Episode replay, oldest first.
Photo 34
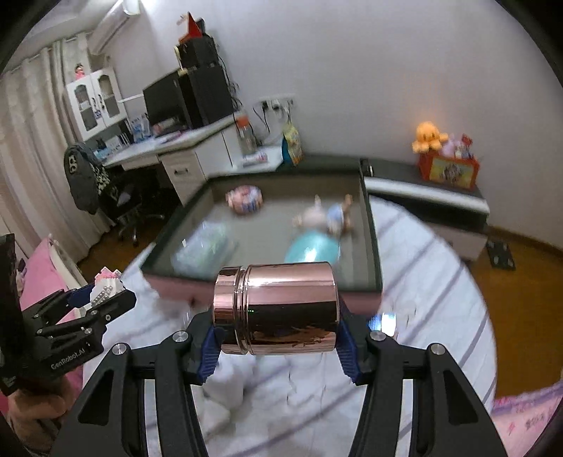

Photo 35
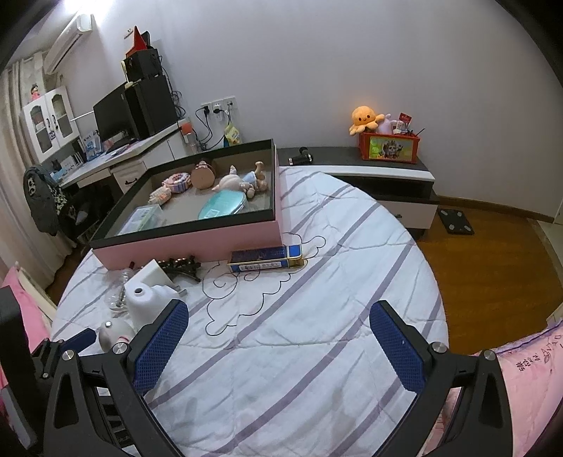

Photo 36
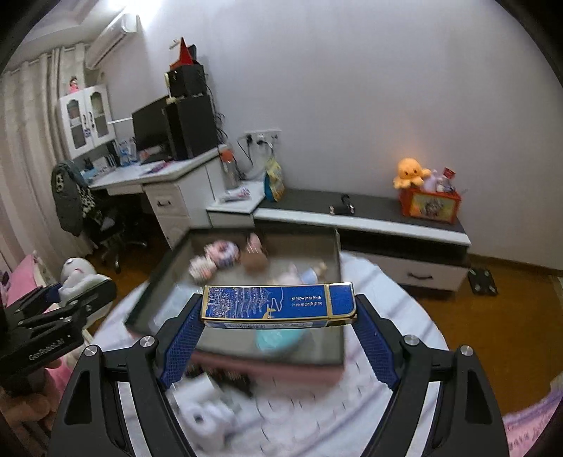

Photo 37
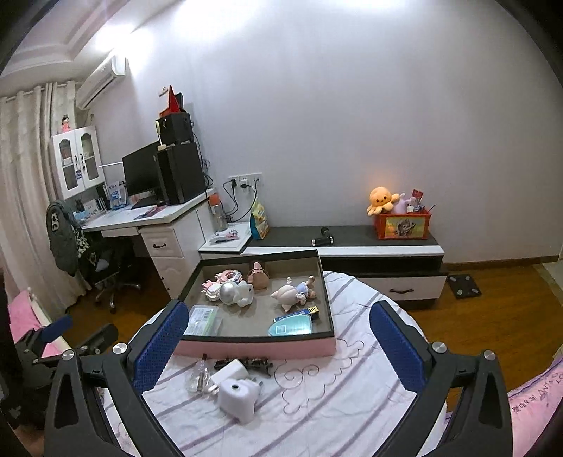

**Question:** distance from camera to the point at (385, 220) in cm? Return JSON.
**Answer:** {"answer_cm": 112.1}

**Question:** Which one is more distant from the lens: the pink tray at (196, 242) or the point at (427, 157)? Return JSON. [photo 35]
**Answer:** {"answer": "point at (427, 157)"}

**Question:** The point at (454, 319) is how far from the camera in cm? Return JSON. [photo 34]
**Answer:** {"answer_cm": 16.8}

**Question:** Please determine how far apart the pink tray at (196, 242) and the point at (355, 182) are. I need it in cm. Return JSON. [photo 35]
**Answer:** {"answer_cm": 95.6}

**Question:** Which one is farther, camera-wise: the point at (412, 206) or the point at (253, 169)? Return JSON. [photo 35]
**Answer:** {"answer": "point at (412, 206)"}

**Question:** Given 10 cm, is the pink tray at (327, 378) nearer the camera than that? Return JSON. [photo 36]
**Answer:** {"answer": false}

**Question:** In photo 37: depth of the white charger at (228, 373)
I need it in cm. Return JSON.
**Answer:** {"answer_cm": 25.4}

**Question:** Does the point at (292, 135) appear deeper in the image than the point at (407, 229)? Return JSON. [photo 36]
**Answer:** {"answer": true}

